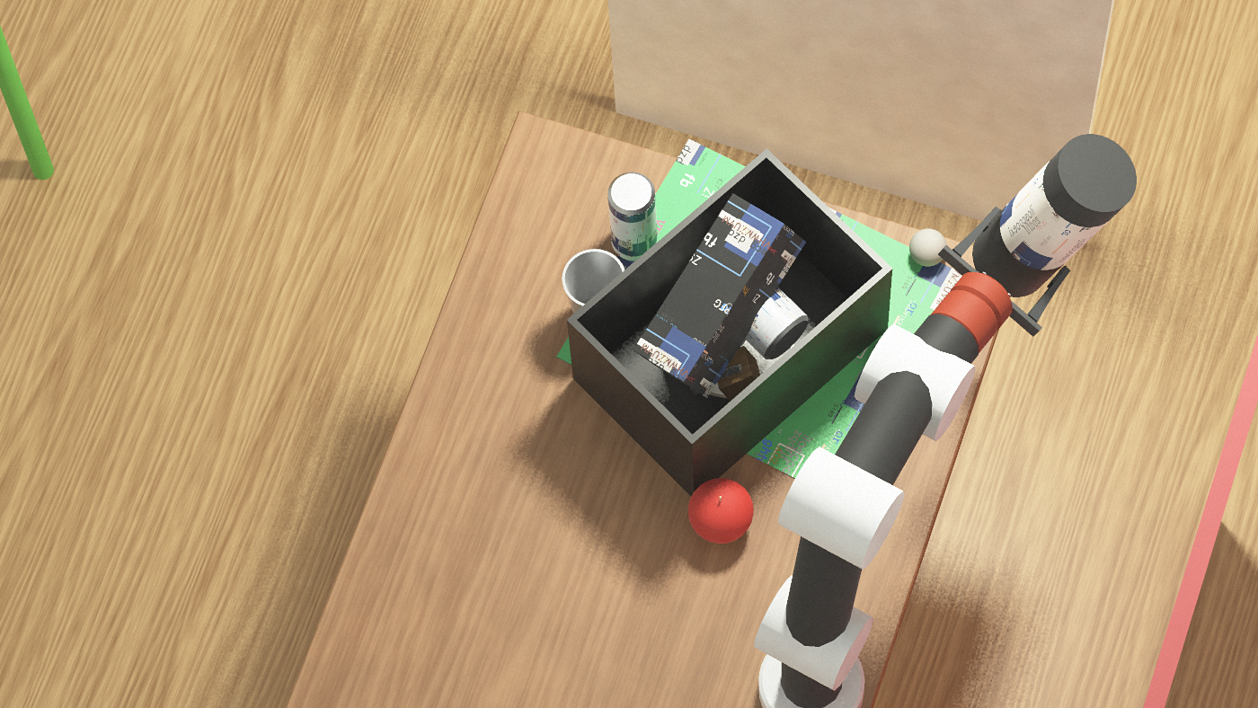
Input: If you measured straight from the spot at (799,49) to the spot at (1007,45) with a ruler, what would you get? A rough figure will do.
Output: It's about 1 ft.
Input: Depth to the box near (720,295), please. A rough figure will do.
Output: Somewhere near 14 ft.
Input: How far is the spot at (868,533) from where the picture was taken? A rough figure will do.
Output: It's about 13 ft away.
